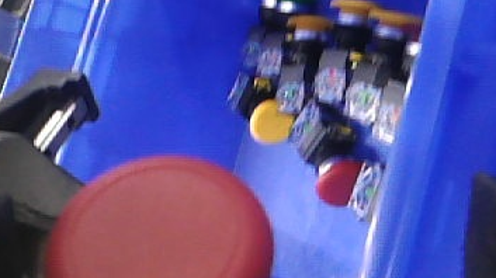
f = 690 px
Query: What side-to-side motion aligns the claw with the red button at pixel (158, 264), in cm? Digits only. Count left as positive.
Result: +1.5
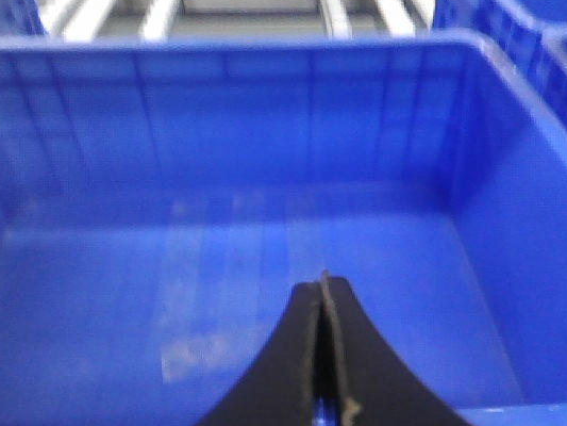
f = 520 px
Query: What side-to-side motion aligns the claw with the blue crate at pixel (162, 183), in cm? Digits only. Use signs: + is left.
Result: +14.0
